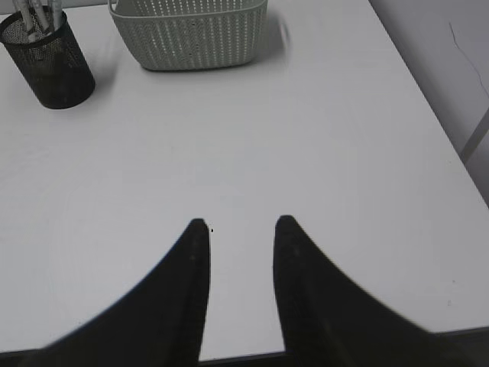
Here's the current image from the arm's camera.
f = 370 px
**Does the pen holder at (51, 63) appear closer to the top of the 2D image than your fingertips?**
Yes

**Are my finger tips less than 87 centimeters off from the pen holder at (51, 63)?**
Yes

